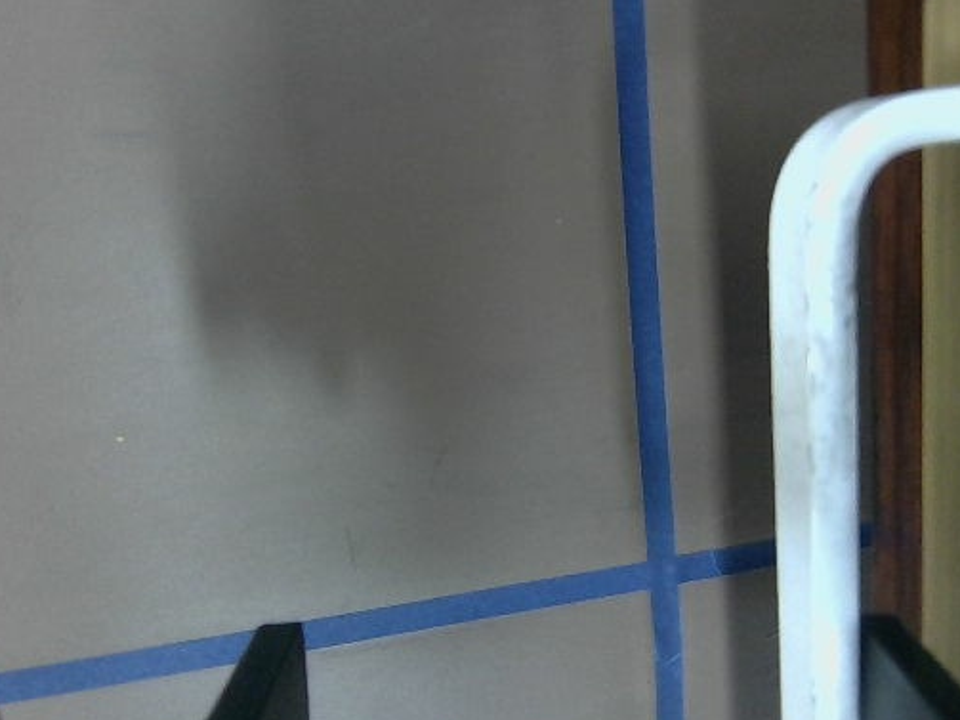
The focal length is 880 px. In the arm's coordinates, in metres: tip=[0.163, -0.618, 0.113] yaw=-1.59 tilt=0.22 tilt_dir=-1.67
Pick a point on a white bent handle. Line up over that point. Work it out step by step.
White bent handle: at (831, 165)
Spot straight below the gripper: (455, 455)
Gap right in the picture ~ 0.040 m
Gap up in the picture ~ 0.083 m
Picture right, in the arm's axes = (cos(yaw), sin(yaw)) = (cos(-1.59), sin(-1.59)) = (-0.019, -1.000)
Picture up, in the arm's axes = (-sin(yaw), cos(yaw)) = (1.000, -0.019)
Move = gap right * picture right + gap up * picture up = 0.040 * (-0.019, -1.000) + 0.083 * (1.000, -0.019) = (0.082, -0.042) m
Target = tip + move = (0.163, -0.618) + (0.082, -0.042) = (0.245, -0.660) m
Distance to move = sqrt(0.082**2 + (-0.042)**2) = 0.092 m
Lined up already (within 0.02 m)? 0.092 >= 0.02, so no
